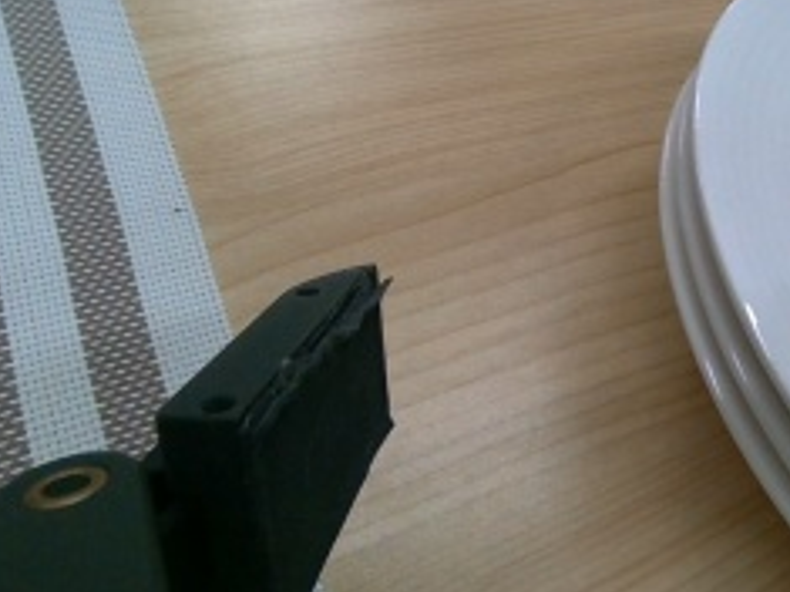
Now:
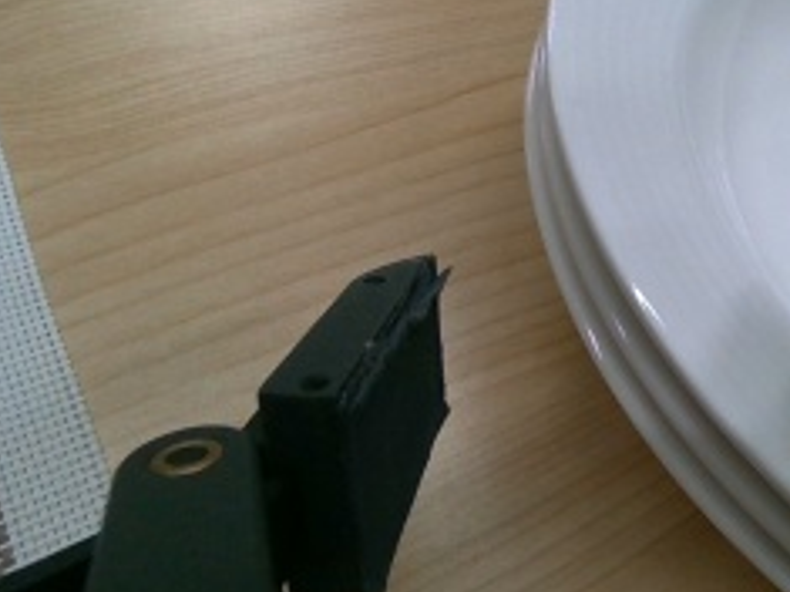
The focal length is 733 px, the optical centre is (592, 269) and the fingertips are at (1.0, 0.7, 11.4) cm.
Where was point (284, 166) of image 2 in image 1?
[426, 228]
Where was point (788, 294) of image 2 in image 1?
out of view
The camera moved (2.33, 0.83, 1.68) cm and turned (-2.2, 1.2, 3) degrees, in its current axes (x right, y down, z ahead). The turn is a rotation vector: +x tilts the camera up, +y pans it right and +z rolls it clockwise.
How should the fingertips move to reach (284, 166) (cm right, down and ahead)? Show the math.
In image 1: (426, 228)
Lens distortion: small
With the camera's turn undone = (426, 228) rotated by (2.2, -1.2, -3) degrees = (407, 209)
Parallax in x = 407 − 284 = 123 px
Pixels from centre = 407 − 592 = -185 px
Depth = (focal length × move right − pixels from centre × move ahead) / parallax = (733 × 2.33 − (-185) × 1.68) / 123 = (1707.89 − (-310.8)) / 123 = 2018.69 / 123 = 16.4 cm
Right of the camera = (x − centre x) × depth / focal length = (284 − 592) × 16.4 / 733 = -6.9 cm
Down from the camera = (y − centre y) × depth / focal length = (166 − 269) × 16.4 / 733 = -2.3 cm
Offset = (right, down, depth) − fingertips = (-6.9, -2.3, 16.4) − (1.0, 0.7, 11.4) = (-7.9, -3.0, 5.0) cm
Between the fingers? no
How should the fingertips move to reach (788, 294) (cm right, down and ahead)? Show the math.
In image 1: out of view, so can't triangulate
Depth ≈ 16.1 cm
Right of the camera = (x − centre x) × depth / focal length = (788 − 592) × 16.1 / 733 = 4.3 cm
Down from the camera = (y − centre y) × depth / focal length = (294 − 269) × 16.1 / 733 = 0.5 cm
Offset = (right, down, depth) − fingertips = (4.3, 0.5, 16.1) − (1.0, 0.7, 11.4) = (3.3, -0.2, 4.7) cm
Between the fingers? no
